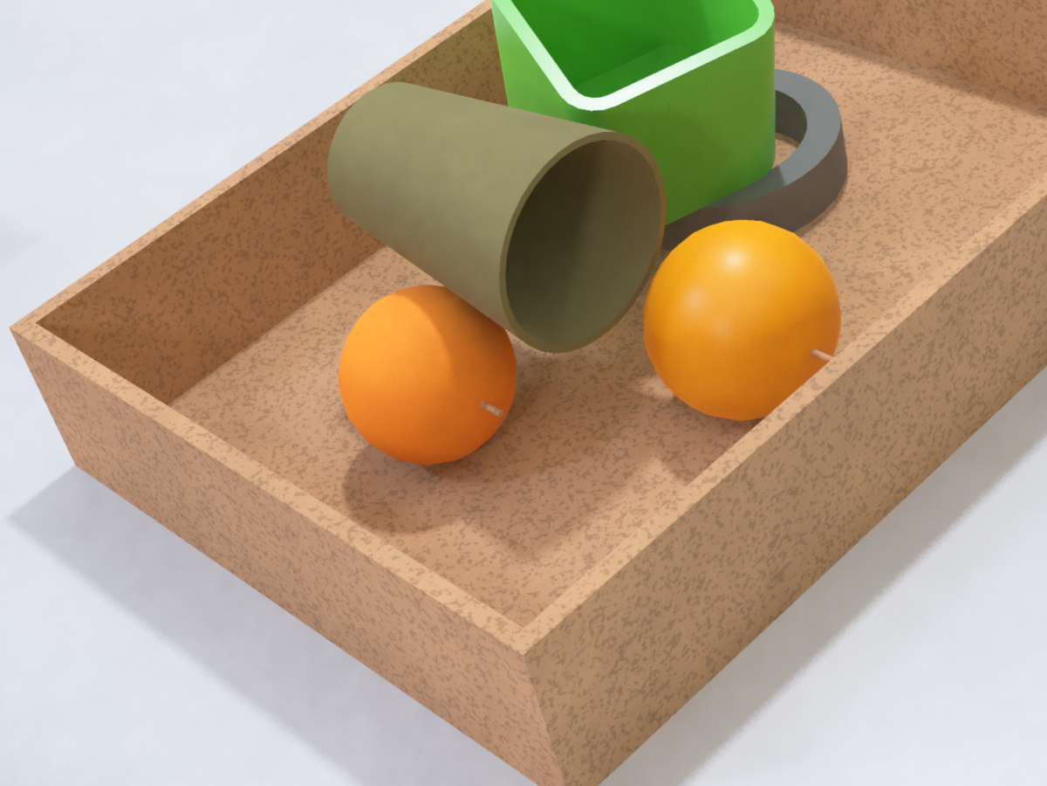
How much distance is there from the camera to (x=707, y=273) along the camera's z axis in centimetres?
77.0

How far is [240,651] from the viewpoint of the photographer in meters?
0.784

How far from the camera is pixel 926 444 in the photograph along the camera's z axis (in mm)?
765

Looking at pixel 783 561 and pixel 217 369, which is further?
pixel 217 369

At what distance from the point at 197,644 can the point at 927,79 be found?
417mm

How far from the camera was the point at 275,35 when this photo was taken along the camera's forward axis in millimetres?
1129

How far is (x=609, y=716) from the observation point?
0.690 m

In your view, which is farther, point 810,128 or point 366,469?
point 810,128

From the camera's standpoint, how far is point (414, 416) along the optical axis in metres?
0.792

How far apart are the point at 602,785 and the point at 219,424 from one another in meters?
0.265

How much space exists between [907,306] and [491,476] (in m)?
0.181

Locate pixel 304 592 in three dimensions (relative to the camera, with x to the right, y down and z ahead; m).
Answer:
(-0.079, 0.072, 0.767)

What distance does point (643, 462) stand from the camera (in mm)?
809

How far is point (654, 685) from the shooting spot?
702 millimetres

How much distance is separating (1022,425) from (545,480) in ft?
0.584

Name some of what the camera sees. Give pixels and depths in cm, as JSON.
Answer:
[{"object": "bin", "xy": [667, 110], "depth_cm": 82.1}]

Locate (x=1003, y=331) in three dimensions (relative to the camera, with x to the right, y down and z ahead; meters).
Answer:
(0.174, -0.022, 0.774)

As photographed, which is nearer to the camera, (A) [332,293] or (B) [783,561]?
(B) [783,561]
